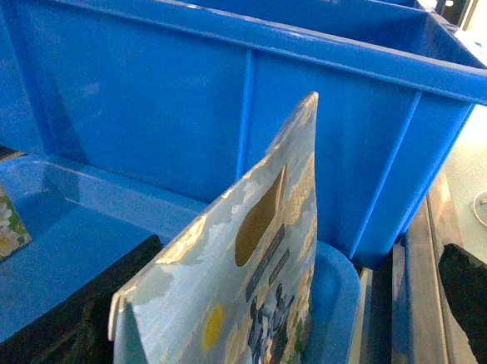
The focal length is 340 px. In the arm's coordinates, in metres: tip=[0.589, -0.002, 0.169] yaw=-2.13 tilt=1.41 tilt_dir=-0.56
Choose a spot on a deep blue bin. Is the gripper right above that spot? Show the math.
Deep blue bin: pixel (131, 56)
Where the gripper would land: (285, 357)
Gap right in the image ≈ -0.106 m
Gap up in the image ≈ 0.154 m
Image right, in the arm's axes = (cos(yaw), sin(yaw)) = (cos(-2.13), sin(-2.13)) = (-0.531, -0.848)
Image up, in the arm's axes = (-sin(yaw), cos(yaw)) = (0.848, -0.531)
Move = gap right × image right + gap up × image up = -0.106 × (-0.531, -0.848) + 0.154 × (0.848, -0.531) = (0.187, 0.008) m
New position = tip + move = (0.589, -0.002) + (0.187, 0.008) = (0.776, 0.006) m
Length of the move = √(0.187² + 0.008²) = 0.187 m
Lined up (within 0.02 m)? 0.187 ≥ 0.02, so no
